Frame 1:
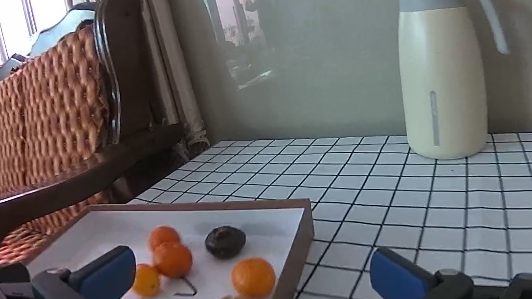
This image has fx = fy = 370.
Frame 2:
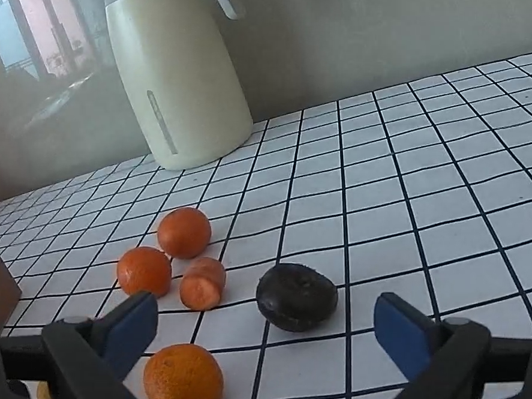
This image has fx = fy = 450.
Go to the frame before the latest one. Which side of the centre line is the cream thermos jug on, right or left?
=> right
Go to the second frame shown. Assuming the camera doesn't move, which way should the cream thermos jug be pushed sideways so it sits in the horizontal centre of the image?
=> right
